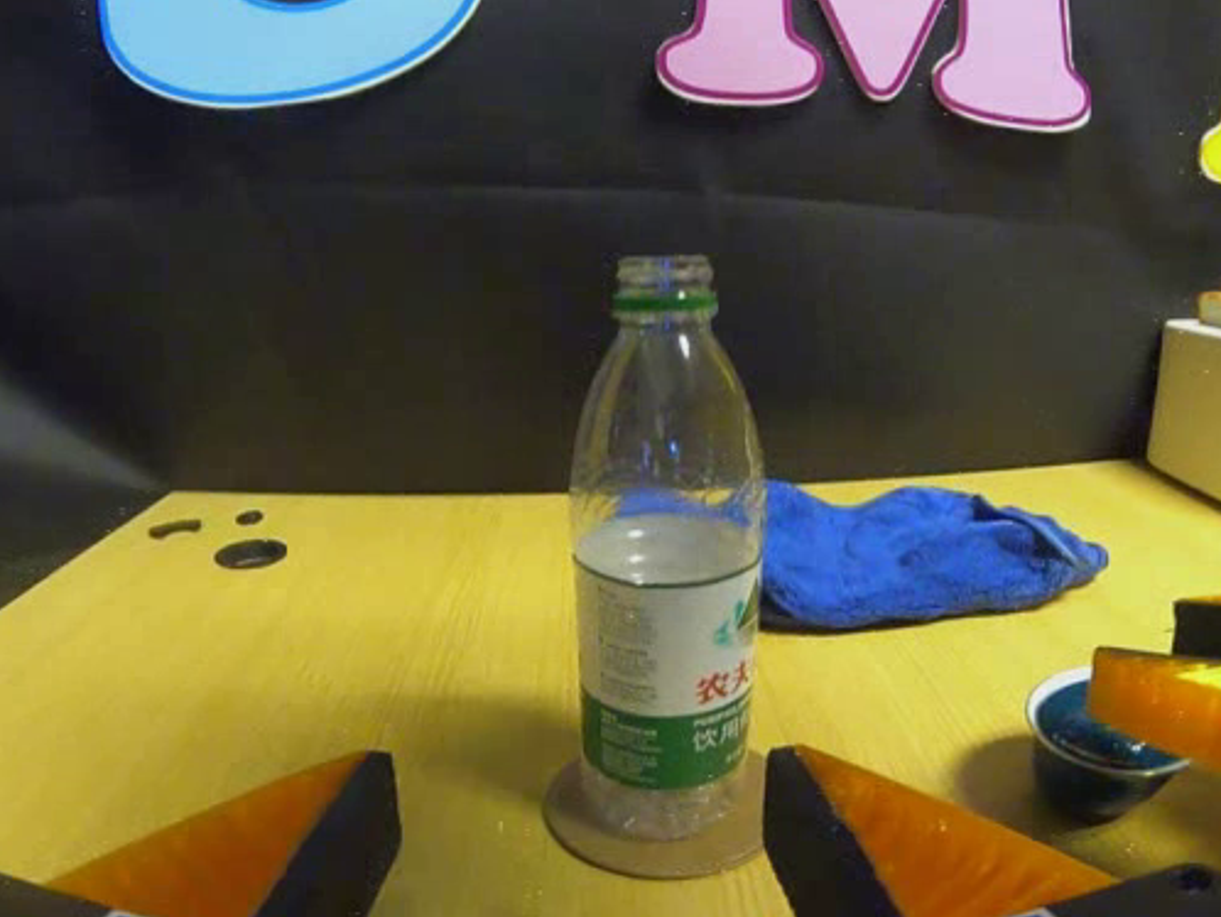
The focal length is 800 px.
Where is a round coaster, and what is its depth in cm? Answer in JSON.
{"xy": [665, 859], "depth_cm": 23.2}
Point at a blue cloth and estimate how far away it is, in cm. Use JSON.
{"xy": [915, 557], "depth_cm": 43.1}
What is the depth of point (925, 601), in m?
0.397
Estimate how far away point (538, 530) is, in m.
0.557
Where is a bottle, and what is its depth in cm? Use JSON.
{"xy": [665, 447], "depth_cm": 20.7}
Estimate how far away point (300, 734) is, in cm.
31.8
